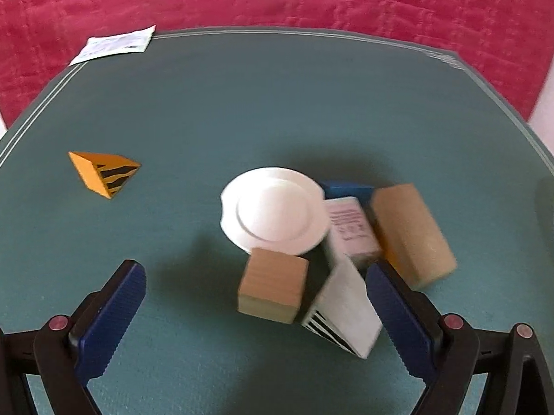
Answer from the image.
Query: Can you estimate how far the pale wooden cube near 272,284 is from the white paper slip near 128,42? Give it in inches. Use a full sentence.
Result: distance from the white paper slip near 128,42 to the pale wooden cube near 272,284 is roughly 18.9 in
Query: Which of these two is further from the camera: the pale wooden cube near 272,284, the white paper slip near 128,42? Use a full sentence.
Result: As for the pale wooden cube near 272,284 and the white paper slip near 128,42, the farther away is the white paper slip.
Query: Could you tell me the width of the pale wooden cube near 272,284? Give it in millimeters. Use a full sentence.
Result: For the pale wooden cube near 272,284, the width is 30 mm.
